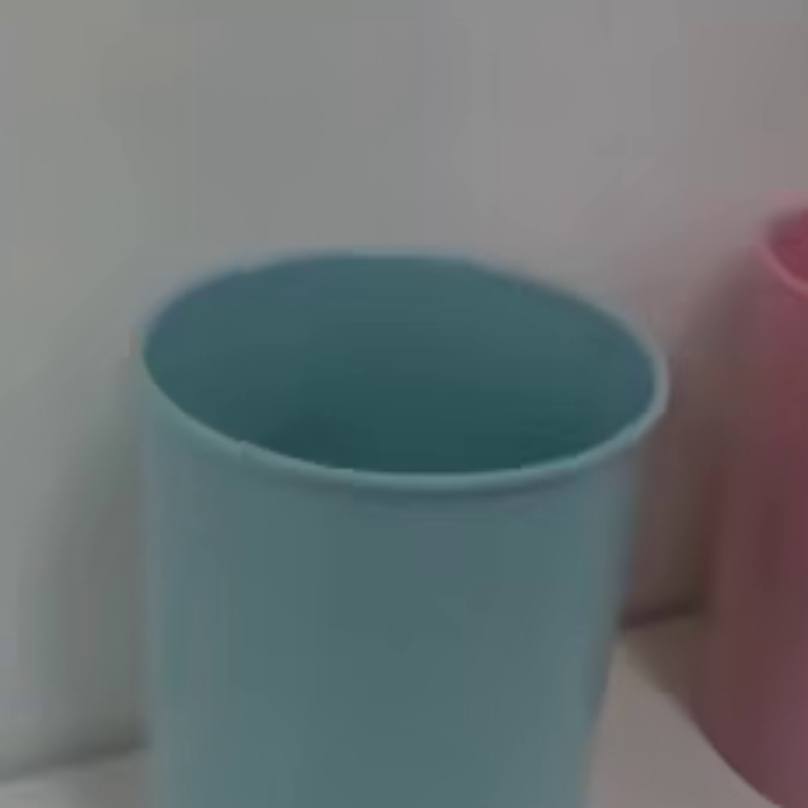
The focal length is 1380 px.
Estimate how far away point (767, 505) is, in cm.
54.8
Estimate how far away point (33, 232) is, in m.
0.472
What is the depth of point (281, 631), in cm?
37.6
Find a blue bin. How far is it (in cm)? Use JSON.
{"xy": [383, 575], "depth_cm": 36.4}
